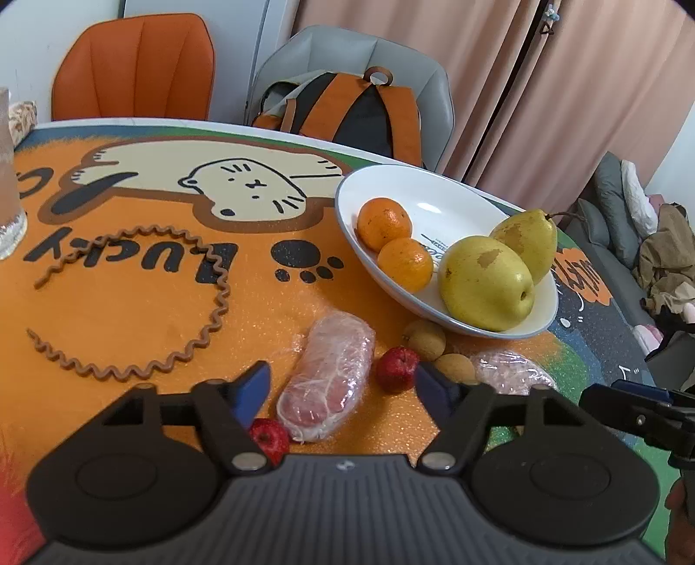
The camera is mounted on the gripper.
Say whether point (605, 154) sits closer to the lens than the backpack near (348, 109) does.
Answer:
No.
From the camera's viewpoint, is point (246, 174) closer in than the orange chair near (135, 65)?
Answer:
Yes.
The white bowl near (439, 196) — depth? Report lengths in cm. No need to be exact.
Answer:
The white bowl near (439, 196) sits about 32 cm away.
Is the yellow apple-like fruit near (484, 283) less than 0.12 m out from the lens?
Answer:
No.
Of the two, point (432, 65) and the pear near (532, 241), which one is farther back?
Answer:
Point (432, 65) is further.
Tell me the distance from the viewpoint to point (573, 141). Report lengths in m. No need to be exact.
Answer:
Depth: 1.31 m.
